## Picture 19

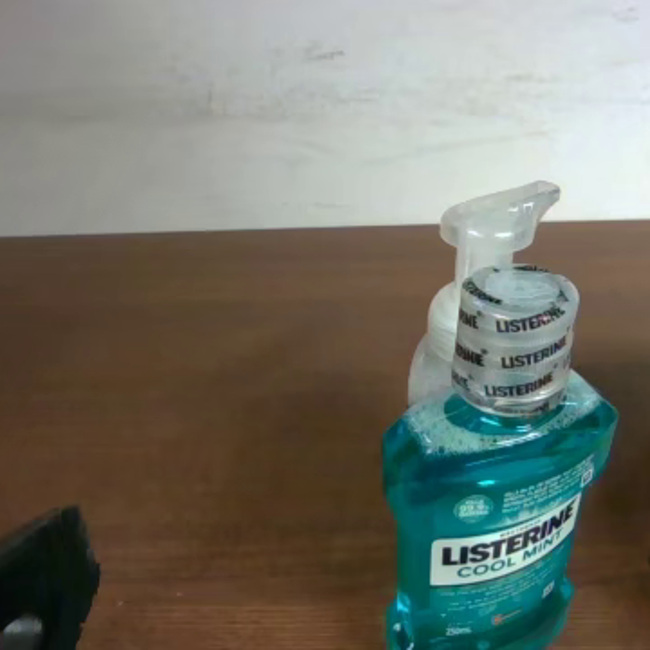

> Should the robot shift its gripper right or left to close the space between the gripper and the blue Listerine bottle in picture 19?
right
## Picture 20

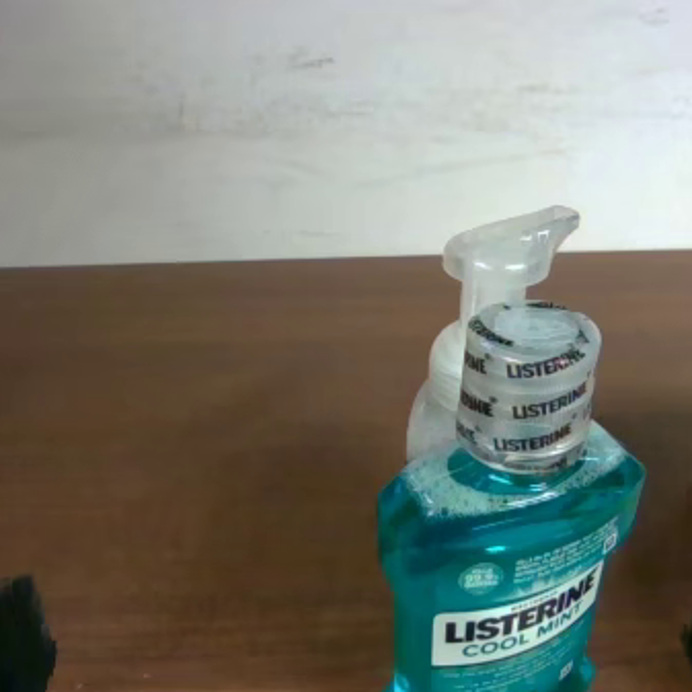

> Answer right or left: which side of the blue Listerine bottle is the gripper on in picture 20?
left
